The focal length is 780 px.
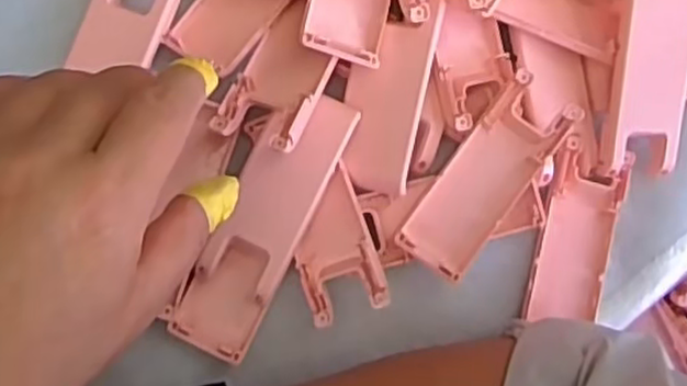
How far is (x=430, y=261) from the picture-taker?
38.4 centimetres

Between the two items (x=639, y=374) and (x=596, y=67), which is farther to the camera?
(x=596, y=67)

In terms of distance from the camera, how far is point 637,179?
0.42m

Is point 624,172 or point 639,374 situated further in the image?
point 624,172

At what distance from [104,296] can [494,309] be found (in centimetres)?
23.8

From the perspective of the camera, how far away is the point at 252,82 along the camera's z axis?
1.190ft

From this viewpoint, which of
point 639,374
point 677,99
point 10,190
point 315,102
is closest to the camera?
point 10,190

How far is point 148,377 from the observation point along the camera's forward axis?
1.204 ft

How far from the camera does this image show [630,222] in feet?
1.38

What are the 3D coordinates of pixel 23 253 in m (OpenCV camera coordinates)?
(-0.085, 0.016, 0.205)

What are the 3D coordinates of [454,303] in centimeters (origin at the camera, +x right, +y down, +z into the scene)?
(5.6, 5.6, 40.0)

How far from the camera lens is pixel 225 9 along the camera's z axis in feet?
1.24

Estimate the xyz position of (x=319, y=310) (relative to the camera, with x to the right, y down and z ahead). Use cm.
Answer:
(-1.1, 5.6, 37.5)

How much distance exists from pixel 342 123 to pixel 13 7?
0.547 feet

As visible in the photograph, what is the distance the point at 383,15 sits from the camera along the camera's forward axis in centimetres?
37.3

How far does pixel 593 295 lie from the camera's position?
0.41 meters

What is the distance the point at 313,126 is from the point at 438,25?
0.255 feet

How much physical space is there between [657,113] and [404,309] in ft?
0.54

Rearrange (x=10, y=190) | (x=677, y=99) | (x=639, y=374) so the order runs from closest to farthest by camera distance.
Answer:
(x=10, y=190)
(x=639, y=374)
(x=677, y=99)

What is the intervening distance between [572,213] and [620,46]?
86mm

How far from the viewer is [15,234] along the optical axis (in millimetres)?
205

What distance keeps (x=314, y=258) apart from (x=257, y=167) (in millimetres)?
56

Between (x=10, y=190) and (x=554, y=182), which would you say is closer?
(x=10, y=190)
